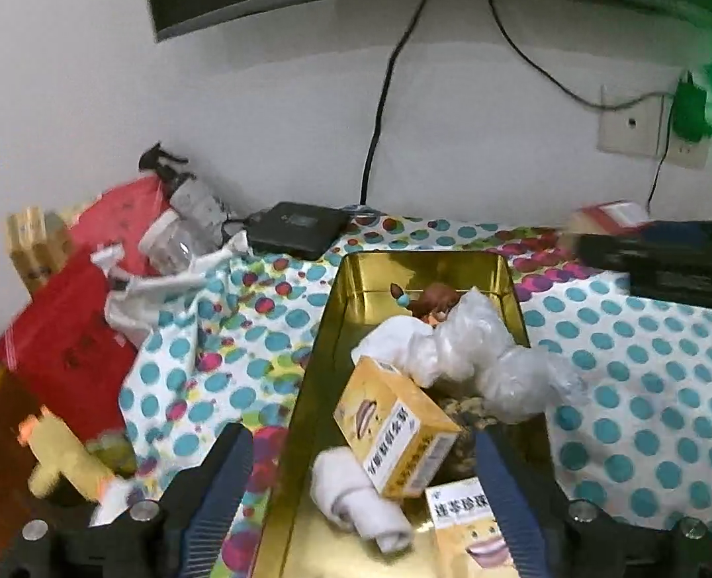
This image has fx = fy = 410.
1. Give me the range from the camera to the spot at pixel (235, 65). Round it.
roughly 47 cm
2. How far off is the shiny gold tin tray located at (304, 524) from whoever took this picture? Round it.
roughly 23 cm
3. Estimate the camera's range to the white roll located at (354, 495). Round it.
roughly 21 cm
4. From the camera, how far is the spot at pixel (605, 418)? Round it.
roughly 26 cm
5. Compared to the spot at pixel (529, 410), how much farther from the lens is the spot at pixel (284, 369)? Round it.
roughly 15 cm
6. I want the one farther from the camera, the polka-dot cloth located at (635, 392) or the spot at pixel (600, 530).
the polka-dot cloth located at (635, 392)
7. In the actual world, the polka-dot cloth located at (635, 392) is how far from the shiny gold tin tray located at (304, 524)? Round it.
roughly 28 cm
